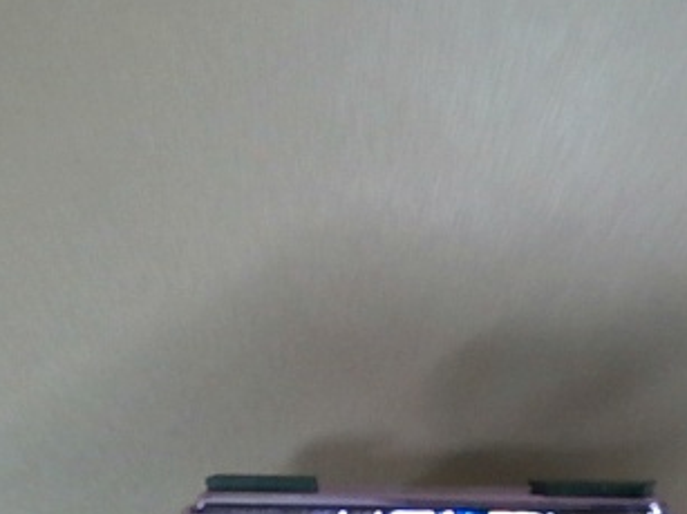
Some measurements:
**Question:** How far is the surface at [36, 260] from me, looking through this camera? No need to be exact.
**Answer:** Roughly 20 centimetres

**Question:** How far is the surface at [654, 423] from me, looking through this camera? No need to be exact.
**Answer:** Roughly 17 centimetres

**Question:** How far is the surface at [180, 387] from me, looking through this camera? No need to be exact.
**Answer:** Roughly 19 centimetres

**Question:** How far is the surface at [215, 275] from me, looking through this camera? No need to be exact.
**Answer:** Roughly 19 centimetres

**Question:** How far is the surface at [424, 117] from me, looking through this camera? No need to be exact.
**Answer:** Roughly 18 centimetres

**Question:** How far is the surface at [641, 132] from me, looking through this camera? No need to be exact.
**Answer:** Roughly 17 centimetres

